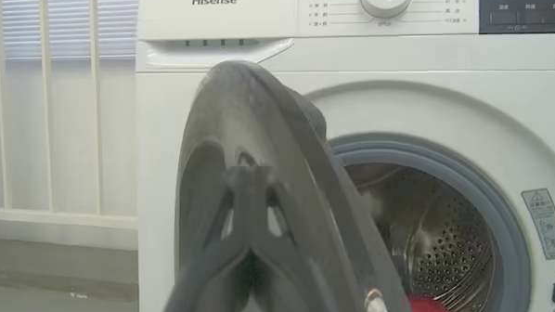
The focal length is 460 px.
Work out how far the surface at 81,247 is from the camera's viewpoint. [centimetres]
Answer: 170.7 cm
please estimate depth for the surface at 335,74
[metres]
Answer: 0.513 m
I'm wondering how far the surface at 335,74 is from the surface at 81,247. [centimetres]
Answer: 151.3 cm
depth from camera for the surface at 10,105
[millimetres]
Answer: 1572 mm
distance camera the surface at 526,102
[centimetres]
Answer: 48.5 cm
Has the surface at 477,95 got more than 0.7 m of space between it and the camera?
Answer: no
